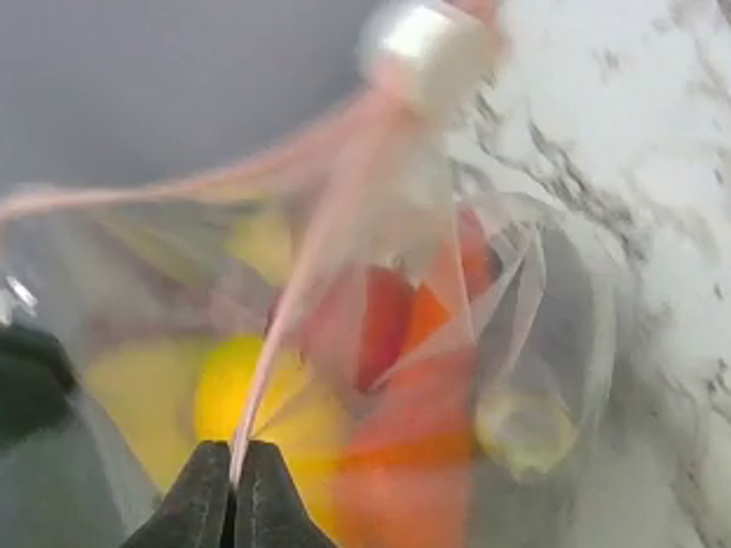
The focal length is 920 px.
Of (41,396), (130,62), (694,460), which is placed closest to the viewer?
(41,396)

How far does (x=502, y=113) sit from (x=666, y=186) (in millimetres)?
106

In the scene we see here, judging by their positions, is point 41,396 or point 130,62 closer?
point 41,396

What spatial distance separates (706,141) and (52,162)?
364 millimetres

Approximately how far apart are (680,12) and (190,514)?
1.424 ft

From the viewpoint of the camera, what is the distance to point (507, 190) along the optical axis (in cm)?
49.5

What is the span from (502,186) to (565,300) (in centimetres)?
8.2

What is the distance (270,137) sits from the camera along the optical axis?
1.998 feet

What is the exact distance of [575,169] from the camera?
0.476 meters

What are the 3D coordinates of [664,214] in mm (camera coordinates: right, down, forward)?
(137, -27, 441)

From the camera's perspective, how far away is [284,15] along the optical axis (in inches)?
21.70

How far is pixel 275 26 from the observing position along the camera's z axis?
1.821 ft

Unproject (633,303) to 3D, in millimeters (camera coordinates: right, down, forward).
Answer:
(122, 14, 435)

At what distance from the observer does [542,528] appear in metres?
0.419

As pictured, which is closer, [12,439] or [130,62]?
[12,439]

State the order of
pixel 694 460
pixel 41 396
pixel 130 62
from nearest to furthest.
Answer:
pixel 41 396 → pixel 694 460 → pixel 130 62

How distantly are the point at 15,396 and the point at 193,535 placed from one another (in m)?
0.087

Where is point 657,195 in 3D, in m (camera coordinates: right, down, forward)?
(0.135, -0.036, 0.446)

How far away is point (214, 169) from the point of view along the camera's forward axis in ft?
2.000

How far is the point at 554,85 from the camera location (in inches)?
19.70

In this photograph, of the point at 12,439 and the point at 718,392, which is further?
the point at 718,392

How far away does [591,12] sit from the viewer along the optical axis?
19.75 inches
